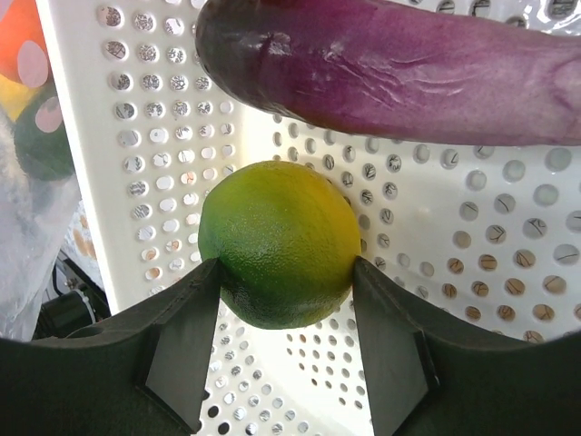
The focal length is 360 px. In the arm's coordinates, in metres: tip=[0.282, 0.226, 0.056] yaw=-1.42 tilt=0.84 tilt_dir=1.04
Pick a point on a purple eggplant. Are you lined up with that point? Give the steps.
Purple eggplant: pixel (390, 68)
Where the gripper would land if lowered vertically: (287, 267)
Offset right in the picture ≈ 0.039 m
Offset up in the picture ≈ 0.076 m
Picture right, in the arm's axes = (cos(yaw), sin(yaw)) = (cos(-1.42), sin(-1.42)) = (0.150, -0.989)
Picture up, in the arm's axes = (-sin(yaw), cos(yaw)) = (0.989, 0.150)
Move = offset right · picture right + offset up · picture up = 0.039 · (0.150, -0.989) + 0.076 · (0.989, 0.150) = (0.081, -0.027) m
New position = tip + move = (0.282, 0.226) + (0.081, -0.027) = (0.363, 0.199) m
Length of the move = √(0.081² + (-0.027)²) = 0.085 m
Lined up (within 0.02 m)? 0.085 ≥ 0.02, so no
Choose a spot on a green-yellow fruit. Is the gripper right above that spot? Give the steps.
Green-yellow fruit: pixel (277, 242)
Where the gripper would land if lowered vertically: (287, 267)
Offset right in the picture ≈ 0.009 m, after correcting for the viewing angle (in raw pixels, the point is left of the landing spot)
Offset up in the picture ≈ 0.019 m
Picture right, in the arm's axes = (cos(yaw), sin(yaw)) = (cos(-1.42), sin(-1.42)) = (0.150, -0.989)
Picture up, in the arm's axes = (-sin(yaw), cos(yaw)) = (0.989, 0.150)
Move = offset right · picture right + offset up · picture up = 0.009 · (0.150, -0.989) + 0.019 · (0.989, 0.150) = (0.020, -0.006) m
New position = tip + move = (0.282, 0.226) + (0.020, -0.006) = (0.302, 0.220) m
Length of the move = √(0.020² + (-0.006)²) = 0.021 m
Lined up (within 0.02 m)? 0.021 ≥ 0.02, so no
